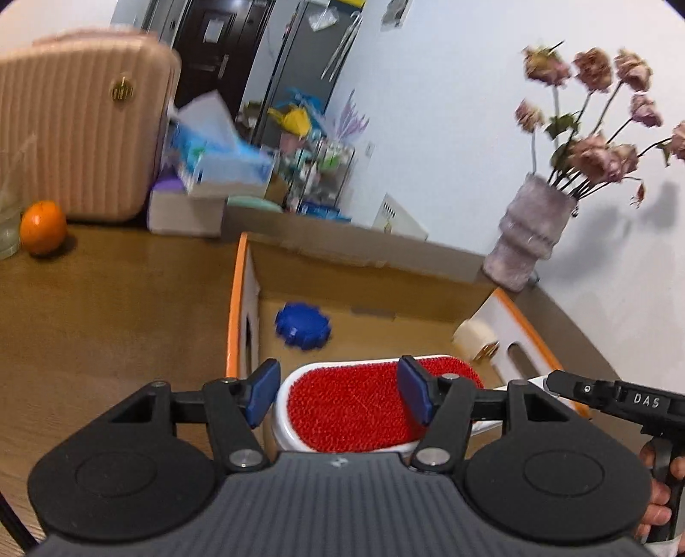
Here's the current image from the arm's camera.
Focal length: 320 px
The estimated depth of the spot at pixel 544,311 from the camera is 59.5 cm.
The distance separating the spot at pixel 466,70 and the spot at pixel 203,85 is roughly 378.4 cm.
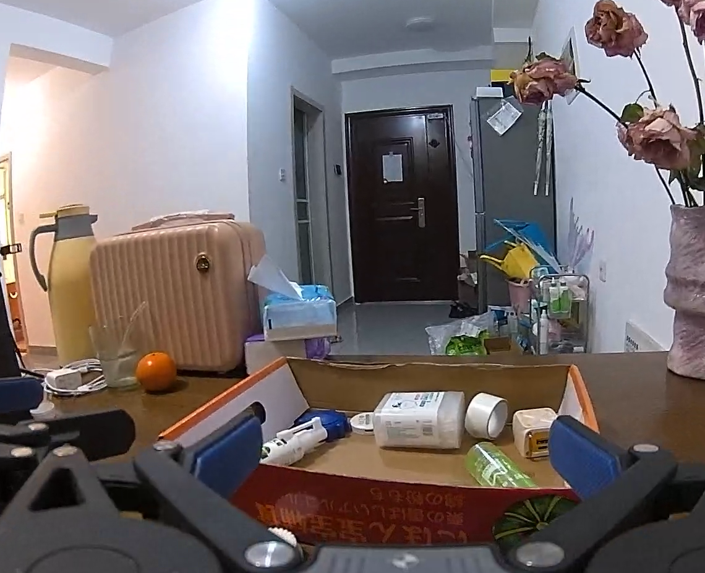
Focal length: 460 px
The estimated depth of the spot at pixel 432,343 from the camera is 289.5 cm.
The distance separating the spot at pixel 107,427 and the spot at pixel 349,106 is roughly 507.7 cm.
